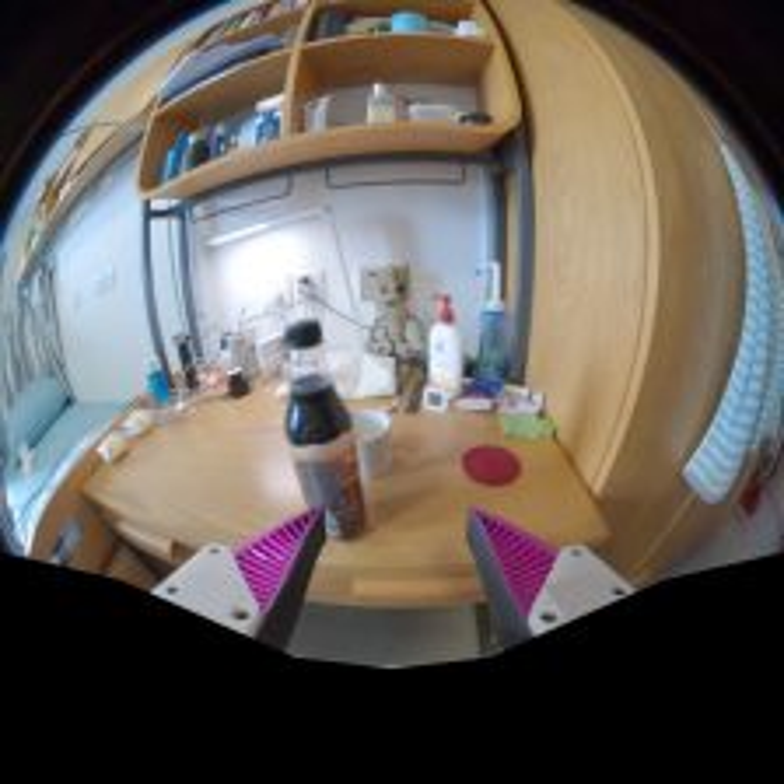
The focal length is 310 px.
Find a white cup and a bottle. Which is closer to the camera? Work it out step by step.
White cup: pixel (365, 425), depth ≈ 49.5 cm
Bottle: pixel (320, 432), depth ≈ 27.1 cm
Comparison: 27.1 < 49.5
Answer: bottle
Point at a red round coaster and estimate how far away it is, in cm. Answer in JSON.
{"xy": [495, 467], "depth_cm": 46.0}
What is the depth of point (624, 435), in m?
0.294
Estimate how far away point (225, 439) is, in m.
0.562
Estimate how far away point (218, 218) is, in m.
0.648
